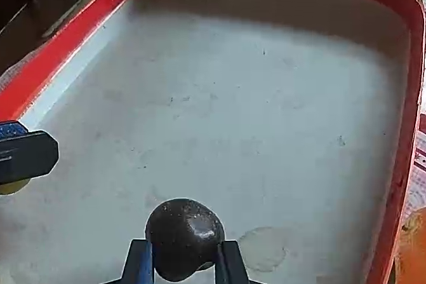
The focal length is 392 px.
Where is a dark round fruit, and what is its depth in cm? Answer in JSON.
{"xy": [184, 239], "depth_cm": 12.1}
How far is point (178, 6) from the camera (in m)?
0.27
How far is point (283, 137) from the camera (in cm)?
18.1
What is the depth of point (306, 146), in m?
0.17
